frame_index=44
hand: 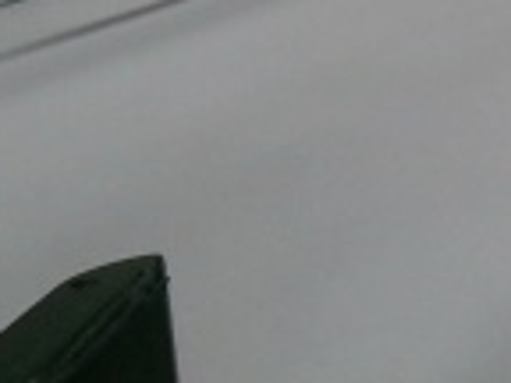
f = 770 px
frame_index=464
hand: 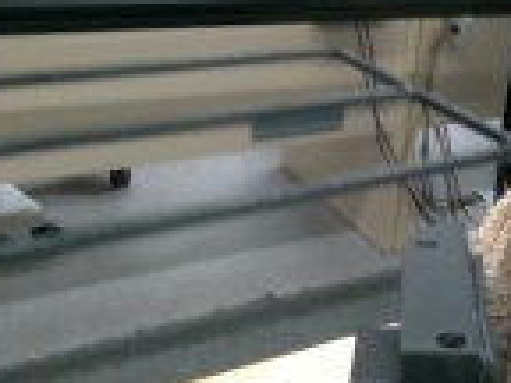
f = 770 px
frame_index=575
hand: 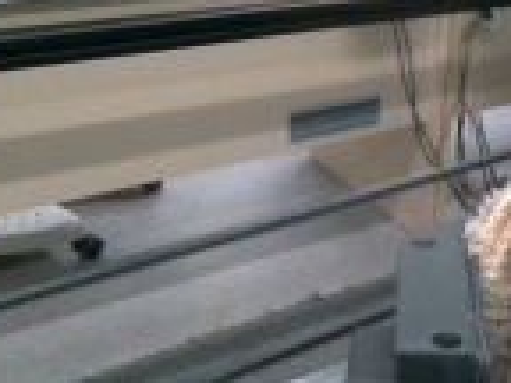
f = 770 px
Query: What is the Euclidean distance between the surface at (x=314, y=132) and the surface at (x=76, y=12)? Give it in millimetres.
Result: 520
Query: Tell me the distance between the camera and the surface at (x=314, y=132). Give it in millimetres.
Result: 1581
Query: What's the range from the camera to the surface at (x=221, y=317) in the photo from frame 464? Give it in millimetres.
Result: 1629
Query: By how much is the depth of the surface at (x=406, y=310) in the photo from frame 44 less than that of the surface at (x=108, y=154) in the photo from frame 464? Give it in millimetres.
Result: 1348
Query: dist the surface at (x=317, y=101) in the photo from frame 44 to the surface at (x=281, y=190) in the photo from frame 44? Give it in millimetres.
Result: 32
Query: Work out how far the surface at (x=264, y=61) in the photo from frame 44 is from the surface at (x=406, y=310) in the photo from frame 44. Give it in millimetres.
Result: 85
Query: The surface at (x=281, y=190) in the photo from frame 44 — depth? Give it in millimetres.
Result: 182
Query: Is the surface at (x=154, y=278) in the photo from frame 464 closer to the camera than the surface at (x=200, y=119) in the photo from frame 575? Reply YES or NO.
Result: NO
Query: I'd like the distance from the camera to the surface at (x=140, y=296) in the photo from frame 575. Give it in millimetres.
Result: 1708
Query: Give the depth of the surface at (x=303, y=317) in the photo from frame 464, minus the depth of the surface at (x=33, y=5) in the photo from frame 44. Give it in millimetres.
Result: 1401
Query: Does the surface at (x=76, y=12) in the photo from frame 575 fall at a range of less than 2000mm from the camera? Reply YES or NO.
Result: YES
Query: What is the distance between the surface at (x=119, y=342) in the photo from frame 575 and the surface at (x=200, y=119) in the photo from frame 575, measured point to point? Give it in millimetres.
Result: 470
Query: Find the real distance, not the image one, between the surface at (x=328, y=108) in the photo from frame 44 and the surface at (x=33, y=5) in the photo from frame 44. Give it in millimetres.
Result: 87
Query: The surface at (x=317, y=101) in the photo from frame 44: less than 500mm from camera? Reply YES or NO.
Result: YES
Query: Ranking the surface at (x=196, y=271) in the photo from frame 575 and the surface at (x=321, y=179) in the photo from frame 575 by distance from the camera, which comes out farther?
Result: surface at (x=321, y=179) in the photo from frame 575
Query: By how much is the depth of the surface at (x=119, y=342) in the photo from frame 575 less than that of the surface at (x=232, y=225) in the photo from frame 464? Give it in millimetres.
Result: 409
